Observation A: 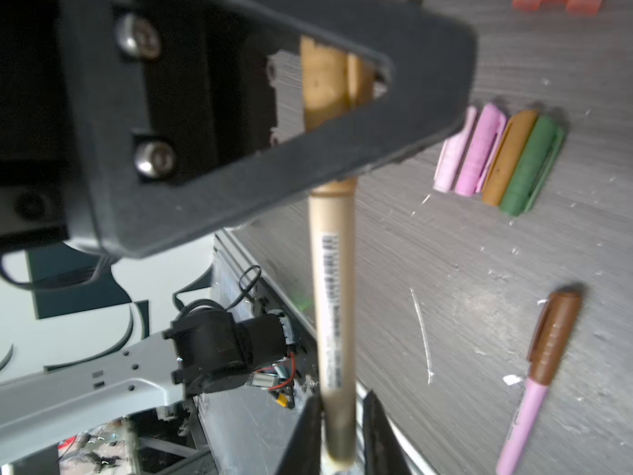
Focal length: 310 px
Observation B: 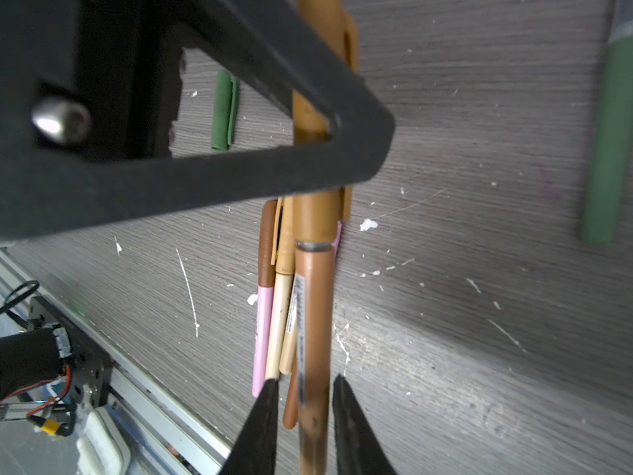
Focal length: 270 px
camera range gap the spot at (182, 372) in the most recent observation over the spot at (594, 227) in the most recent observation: 4.9 inches
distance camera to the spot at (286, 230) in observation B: 7.1 inches
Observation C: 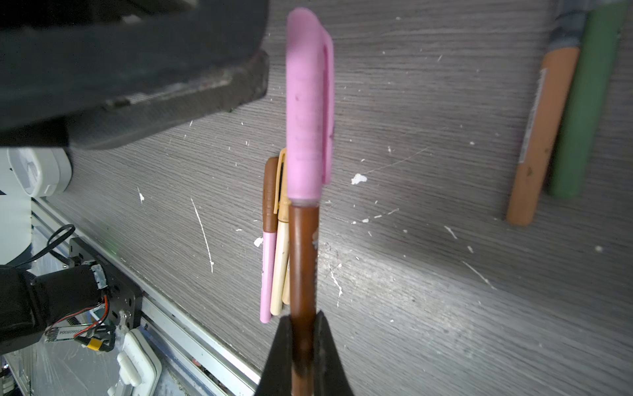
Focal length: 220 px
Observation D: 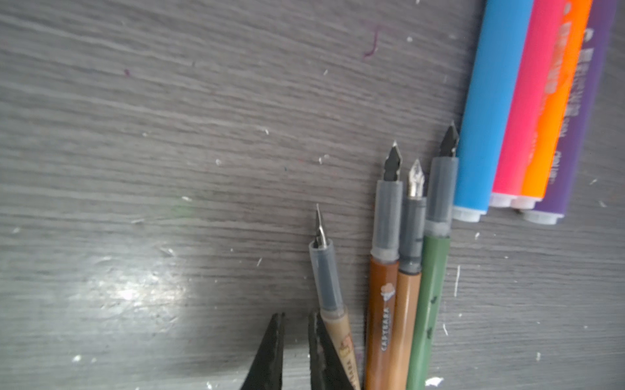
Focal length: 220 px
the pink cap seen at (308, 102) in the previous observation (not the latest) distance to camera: 2.9 inches
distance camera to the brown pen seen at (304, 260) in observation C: 3.2 inches
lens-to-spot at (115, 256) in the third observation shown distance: 13.0 inches
